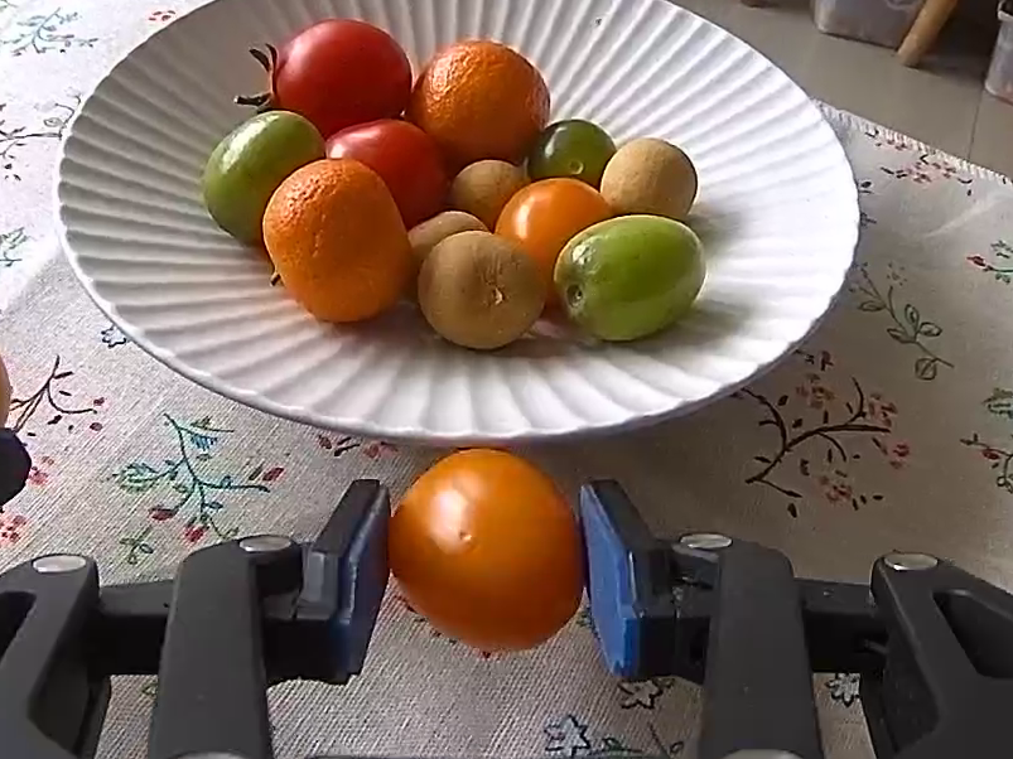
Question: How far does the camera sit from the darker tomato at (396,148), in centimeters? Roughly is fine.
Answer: That's 23 centimeters.

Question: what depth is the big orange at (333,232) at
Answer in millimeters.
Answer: It's 195 millimeters away.

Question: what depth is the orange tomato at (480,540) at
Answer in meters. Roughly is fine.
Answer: I'd say 0.12 meters.

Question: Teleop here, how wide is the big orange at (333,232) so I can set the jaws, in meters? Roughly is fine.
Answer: Looks like 0.03 meters.

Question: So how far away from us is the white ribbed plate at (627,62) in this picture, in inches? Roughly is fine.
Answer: 11 inches, roughly.

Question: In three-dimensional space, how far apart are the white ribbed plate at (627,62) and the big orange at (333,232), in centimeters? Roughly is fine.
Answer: My estimate is 13 centimeters.

